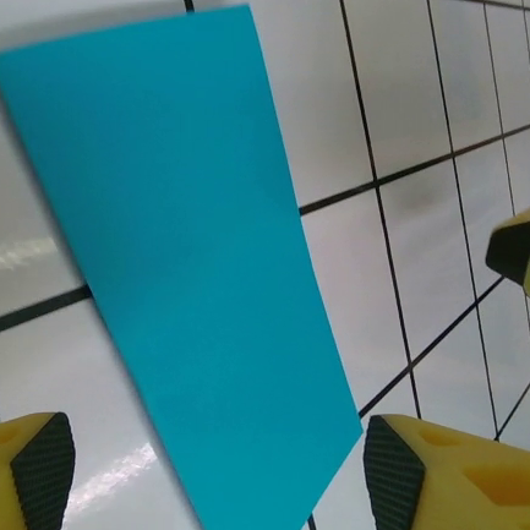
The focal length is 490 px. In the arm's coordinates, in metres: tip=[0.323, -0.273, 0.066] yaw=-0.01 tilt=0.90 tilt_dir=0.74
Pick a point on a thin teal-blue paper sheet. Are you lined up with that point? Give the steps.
Thin teal-blue paper sheet: at (147, 125)
Where the gripper would land if lowered straight down: (82, 397)
Error right in the image ~ 0.017 m
Error up in the image ~ 0.081 m
Image right, in the arm's axes = (cos(yaw), sin(yaw)) = (cos(-0.01), sin(-0.01)) = (1.000, -0.010)
Image up, in the arm's axes = (-sin(yaw), cos(yaw)) = (0.010, 1.000)
Move = error right * image right + error up * image up = 0.017 * (1.000, -0.010) + 0.081 * (0.010, 1.000) = (0.018, 0.081) m
Goal = tip + move = (0.323, -0.273) + (0.018, 0.081) = (0.341, -0.192) m
Length of the move = sqrt(0.018**2 + 0.081**2) = 0.083 m
Lined up (within 0.02 m)? 0.083 >= 0.02, so no
